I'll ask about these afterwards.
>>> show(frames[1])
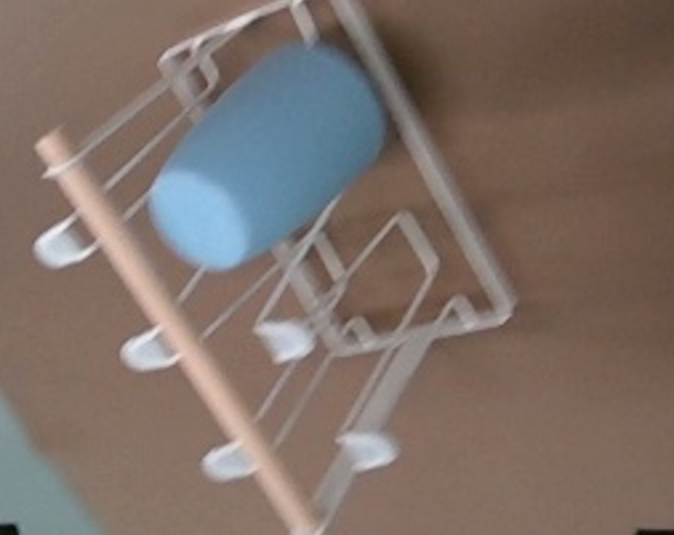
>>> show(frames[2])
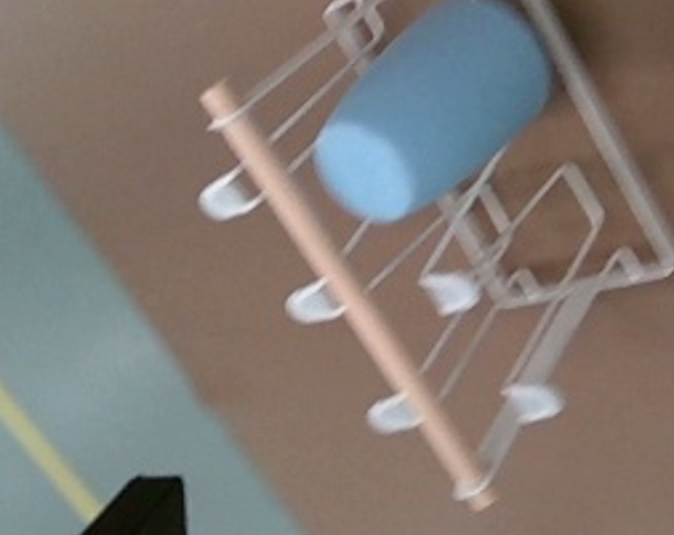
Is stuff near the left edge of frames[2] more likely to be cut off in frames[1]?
Yes
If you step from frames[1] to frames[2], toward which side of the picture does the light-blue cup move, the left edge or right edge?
Right edge
